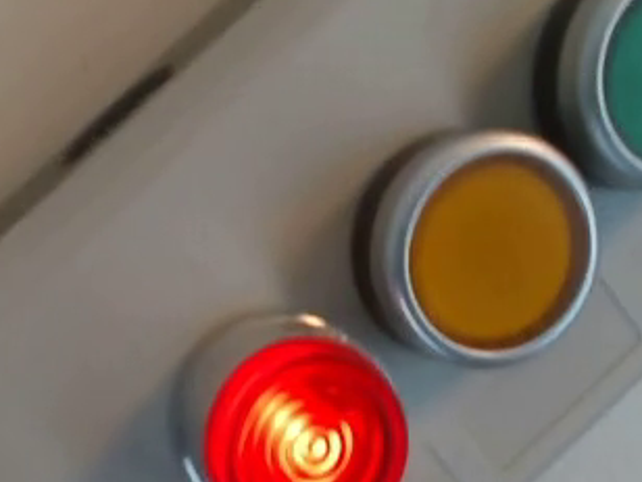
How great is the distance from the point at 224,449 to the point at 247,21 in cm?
5.4

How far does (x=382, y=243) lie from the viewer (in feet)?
0.51

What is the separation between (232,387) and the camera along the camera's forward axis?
0.14 m

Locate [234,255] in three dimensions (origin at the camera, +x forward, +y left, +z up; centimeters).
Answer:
(15.6, 1.1, -0.2)

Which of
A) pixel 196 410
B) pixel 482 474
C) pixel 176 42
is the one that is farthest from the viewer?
pixel 176 42

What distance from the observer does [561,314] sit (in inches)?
6.29

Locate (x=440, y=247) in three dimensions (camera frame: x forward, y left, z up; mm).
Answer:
(154, -14, -1)

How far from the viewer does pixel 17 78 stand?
21.2 cm

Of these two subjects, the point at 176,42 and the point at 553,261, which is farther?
the point at 176,42

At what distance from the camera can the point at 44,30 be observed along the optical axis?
213mm

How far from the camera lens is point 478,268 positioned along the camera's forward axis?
6.15 inches

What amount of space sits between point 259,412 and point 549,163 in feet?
0.15

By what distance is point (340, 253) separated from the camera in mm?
161

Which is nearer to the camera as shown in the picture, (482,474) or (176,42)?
(482,474)

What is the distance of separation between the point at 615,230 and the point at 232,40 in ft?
0.19

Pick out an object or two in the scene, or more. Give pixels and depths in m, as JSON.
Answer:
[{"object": "box", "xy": [153, 238], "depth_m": 0.153}]

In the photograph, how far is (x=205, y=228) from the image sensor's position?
0.15 metres

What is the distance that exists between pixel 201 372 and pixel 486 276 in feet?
0.12
